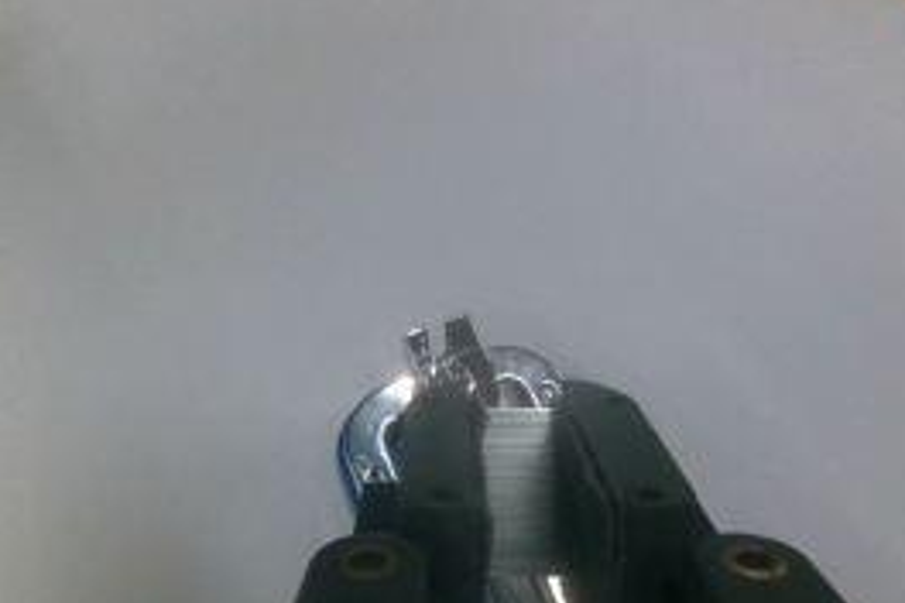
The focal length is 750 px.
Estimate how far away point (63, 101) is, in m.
0.249
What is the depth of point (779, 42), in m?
0.243
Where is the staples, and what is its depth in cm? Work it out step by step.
Pixel: (519, 491)
Edge pixels: (517, 409), (517, 573)
Size in the image = 573 - 409 = 164 px
Real size ~ 2.2 cm
Depth = focal length * real size / size in the image = 750 * 2.2 / 164 = 10.1 cm
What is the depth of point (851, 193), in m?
0.213
